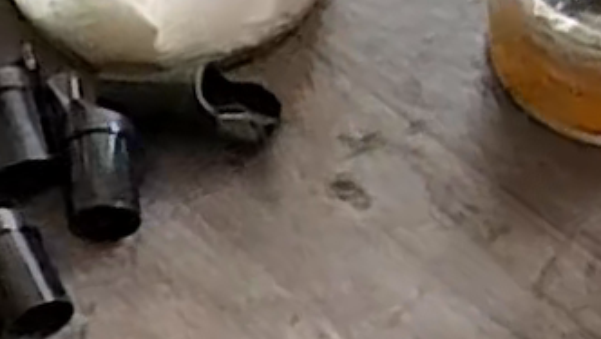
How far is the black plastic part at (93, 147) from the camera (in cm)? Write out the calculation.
Endpoints: (74, 73), (99, 242)
Physical span ≈ 5.1 cm
Span in the image = √((99 - 74)² + (242 - 73)²) = 171 px
Focal length ≈ 1170 px
Distance = focal length · physical span / span in the image = 1170 · 5.1 / 171 = 34.9 cm
